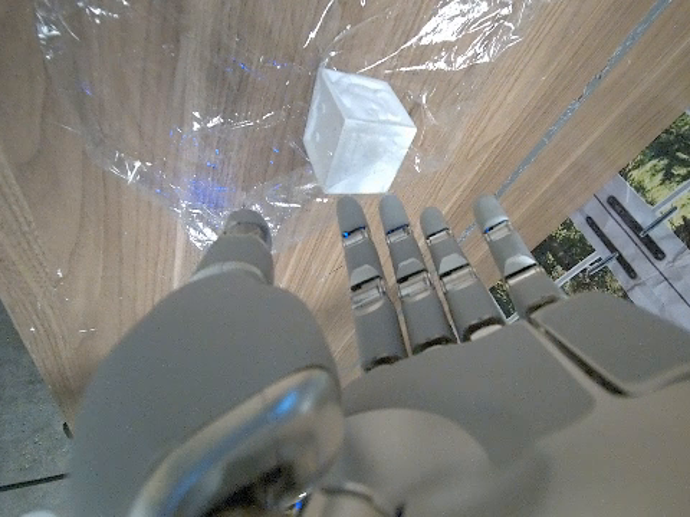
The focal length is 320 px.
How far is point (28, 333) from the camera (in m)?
0.272
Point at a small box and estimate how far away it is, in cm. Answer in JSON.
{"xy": [361, 129], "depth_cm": 19.5}
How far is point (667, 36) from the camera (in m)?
0.328
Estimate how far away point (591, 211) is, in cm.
57.6
